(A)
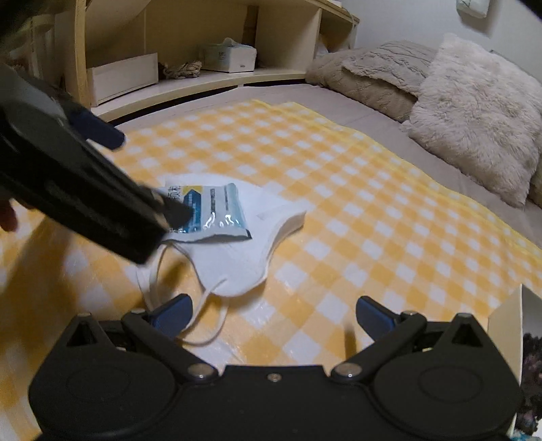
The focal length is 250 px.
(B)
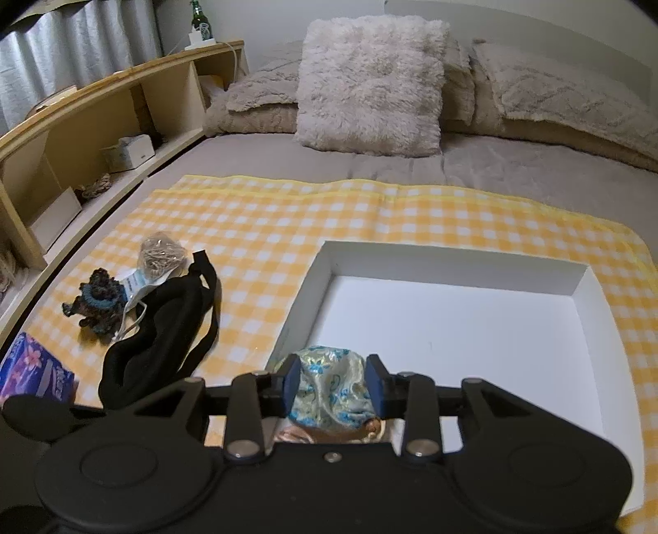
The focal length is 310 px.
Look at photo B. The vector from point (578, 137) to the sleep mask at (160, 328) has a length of forty inches.
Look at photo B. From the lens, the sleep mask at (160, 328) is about thirteen inches away.
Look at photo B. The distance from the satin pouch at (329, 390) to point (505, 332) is eight inches.
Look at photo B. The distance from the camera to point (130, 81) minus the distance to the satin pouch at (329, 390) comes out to eleven inches.
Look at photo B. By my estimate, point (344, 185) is twenty inches from the camera.
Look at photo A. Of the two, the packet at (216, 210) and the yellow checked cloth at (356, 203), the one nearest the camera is the packet.
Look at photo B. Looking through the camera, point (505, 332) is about eleven inches away.
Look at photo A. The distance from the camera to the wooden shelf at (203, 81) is eighteen inches.
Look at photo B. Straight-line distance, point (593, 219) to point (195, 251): twenty-seven inches.
